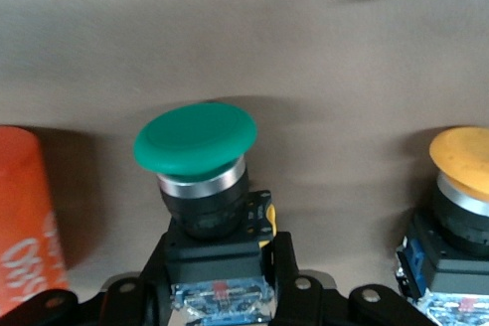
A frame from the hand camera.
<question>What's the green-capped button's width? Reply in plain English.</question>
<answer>3.9 cm or so.</answer>
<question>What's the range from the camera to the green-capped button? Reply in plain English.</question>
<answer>Close to 12.3 cm.</answer>
